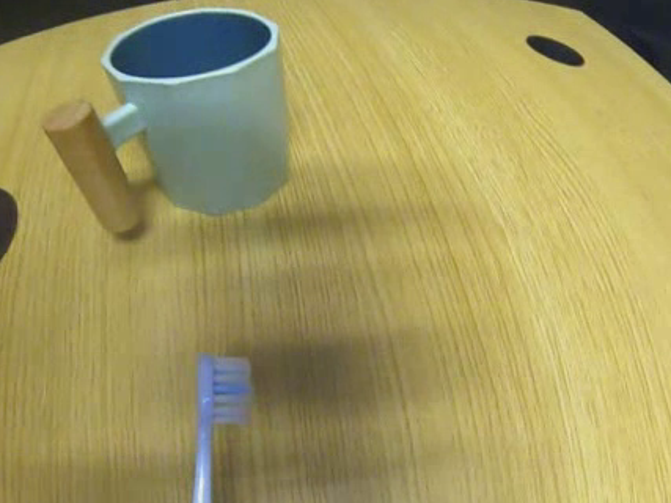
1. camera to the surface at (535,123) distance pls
0.35m
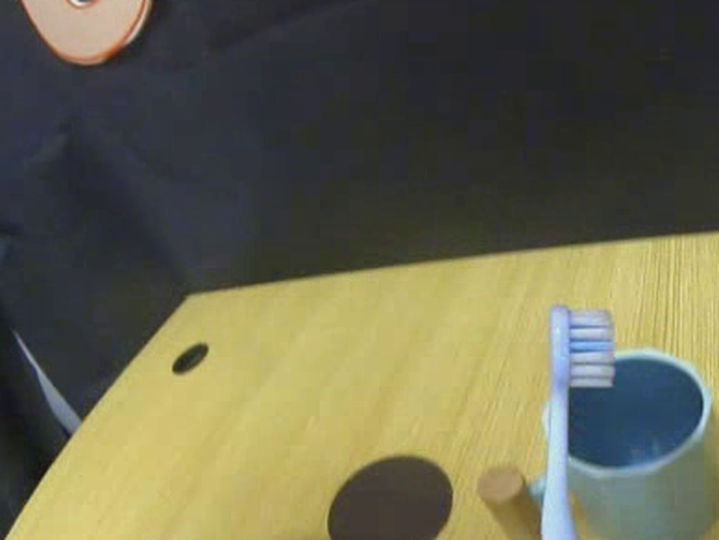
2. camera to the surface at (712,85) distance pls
0.37m
